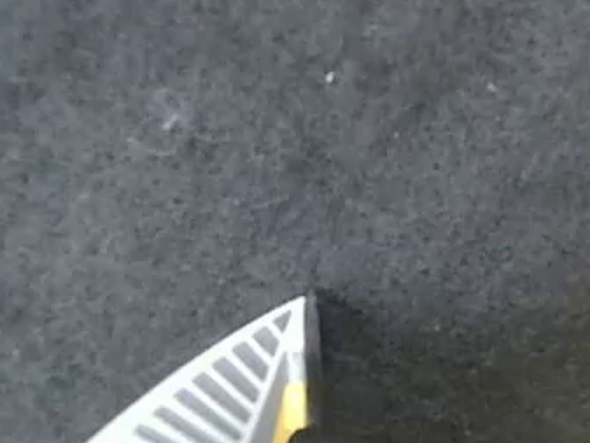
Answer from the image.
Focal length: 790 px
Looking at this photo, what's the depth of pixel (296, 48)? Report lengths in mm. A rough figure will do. 119 millimetres
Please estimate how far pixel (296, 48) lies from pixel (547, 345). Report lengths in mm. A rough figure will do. 62 millimetres
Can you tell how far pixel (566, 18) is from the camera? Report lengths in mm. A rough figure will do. 113 millimetres
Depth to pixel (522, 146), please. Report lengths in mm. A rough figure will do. 118 millimetres
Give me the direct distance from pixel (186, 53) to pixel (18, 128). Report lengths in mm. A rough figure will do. 30 millimetres
